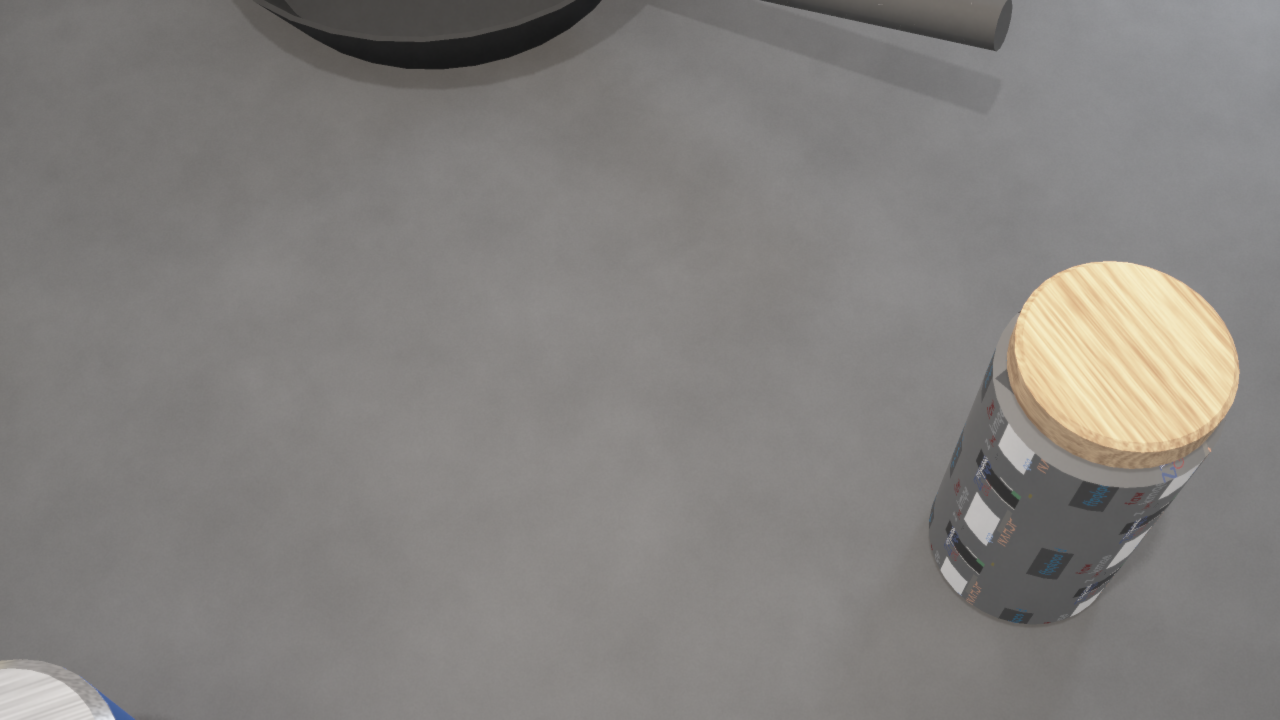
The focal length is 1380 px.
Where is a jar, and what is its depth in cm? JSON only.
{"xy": [1080, 438], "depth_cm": 39.2}
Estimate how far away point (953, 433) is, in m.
0.555
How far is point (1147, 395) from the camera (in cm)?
39.5
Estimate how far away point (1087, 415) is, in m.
0.392
